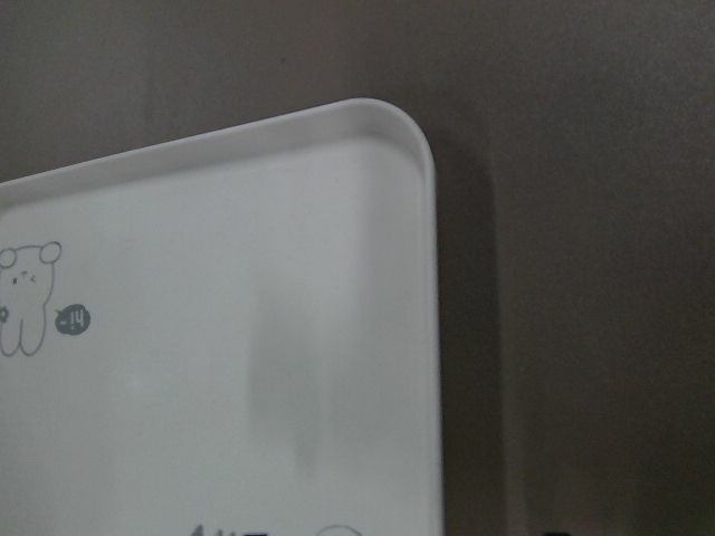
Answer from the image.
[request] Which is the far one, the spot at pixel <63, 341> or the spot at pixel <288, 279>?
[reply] the spot at pixel <63, 341>
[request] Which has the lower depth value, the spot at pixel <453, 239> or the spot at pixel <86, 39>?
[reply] the spot at pixel <453, 239>
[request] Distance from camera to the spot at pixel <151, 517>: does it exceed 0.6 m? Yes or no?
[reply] no
